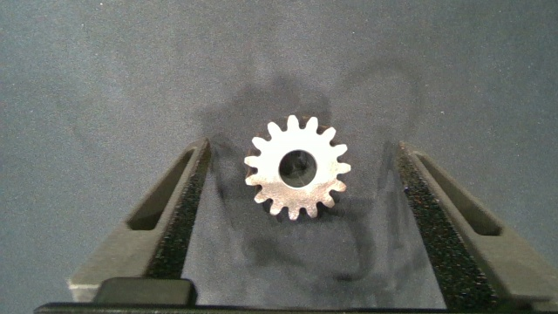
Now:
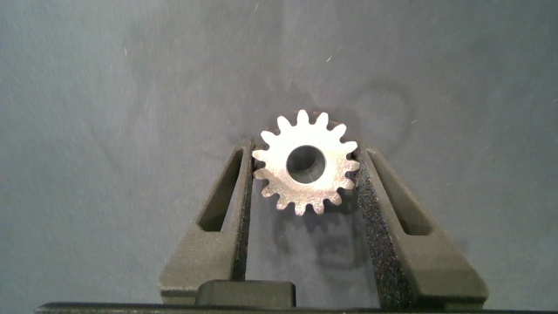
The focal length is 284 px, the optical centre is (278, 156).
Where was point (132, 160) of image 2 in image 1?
[108, 142]
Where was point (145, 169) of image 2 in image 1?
[125, 153]
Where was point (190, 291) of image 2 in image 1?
on the gripper
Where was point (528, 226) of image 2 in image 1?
[541, 233]
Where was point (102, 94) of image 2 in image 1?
[71, 58]
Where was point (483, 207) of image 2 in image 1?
[499, 211]
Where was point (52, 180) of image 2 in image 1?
[4, 161]
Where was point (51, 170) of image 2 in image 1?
[3, 149]
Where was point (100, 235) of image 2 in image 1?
[68, 228]
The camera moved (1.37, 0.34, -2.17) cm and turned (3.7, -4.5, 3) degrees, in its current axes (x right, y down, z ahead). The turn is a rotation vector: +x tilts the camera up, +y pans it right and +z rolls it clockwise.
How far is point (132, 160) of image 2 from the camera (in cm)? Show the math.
Match in image 1: (108, 142)
Lens distortion: small
Corrected for the turn = (108, 142) rotated by (-3.7, 4.5, -3) degrees = (137, 169)
Disparity in y = 169 - 160 = 9 px, too small to triangulate
Depth ≈ 15.7 cm
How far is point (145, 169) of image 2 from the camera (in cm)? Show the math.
Match in image 1: (125, 153)
Lens distortion: small
Corrected for the turn = (125, 153) rotated by (-3.7, 4.5, -3) degrees = (153, 178)
Disparity in y = 178 - 169 = 9 px, too small to triangulate
Depth ≈ 15.7 cm
